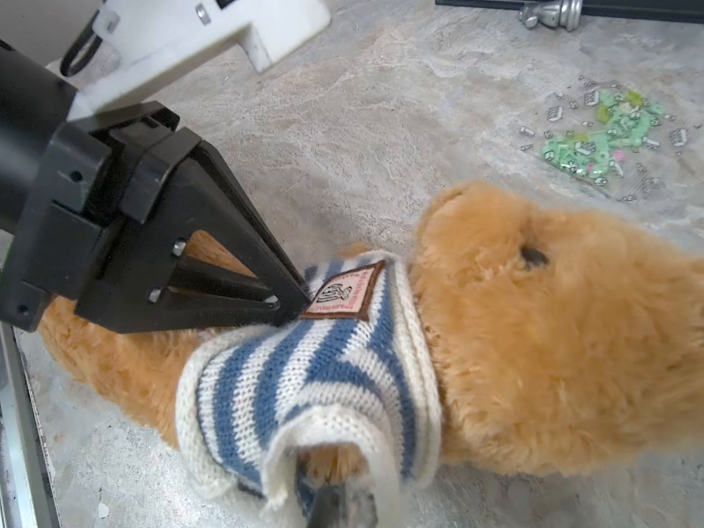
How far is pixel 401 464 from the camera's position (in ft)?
0.436

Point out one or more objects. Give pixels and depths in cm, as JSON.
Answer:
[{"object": "blue-and-white striped knit sweater", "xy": [307, 372], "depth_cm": 13.1}]

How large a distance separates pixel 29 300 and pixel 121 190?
4.2 centimetres

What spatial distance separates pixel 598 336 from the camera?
0.449 feet

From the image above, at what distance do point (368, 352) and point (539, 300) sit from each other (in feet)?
0.209

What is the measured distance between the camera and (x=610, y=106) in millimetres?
327

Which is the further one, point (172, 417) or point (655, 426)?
point (172, 417)

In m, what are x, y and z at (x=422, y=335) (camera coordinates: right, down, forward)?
(0.025, 0.025, 0.146)

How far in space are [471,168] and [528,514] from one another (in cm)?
22.0

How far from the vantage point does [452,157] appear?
1.067 feet

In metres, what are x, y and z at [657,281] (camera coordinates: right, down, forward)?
(0.100, 0.006, 0.137)

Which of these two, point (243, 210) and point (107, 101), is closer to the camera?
point (107, 101)

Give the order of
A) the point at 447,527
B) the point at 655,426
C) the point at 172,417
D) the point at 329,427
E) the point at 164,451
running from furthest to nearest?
the point at 164,451 > the point at 447,527 > the point at 172,417 > the point at 655,426 > the point at 329,427

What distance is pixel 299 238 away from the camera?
0.299m

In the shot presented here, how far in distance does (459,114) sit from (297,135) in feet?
0.458

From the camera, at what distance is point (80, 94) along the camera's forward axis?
124 millimetres

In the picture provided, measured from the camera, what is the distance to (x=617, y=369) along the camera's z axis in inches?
5.30

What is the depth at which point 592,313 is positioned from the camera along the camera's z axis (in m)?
0.139
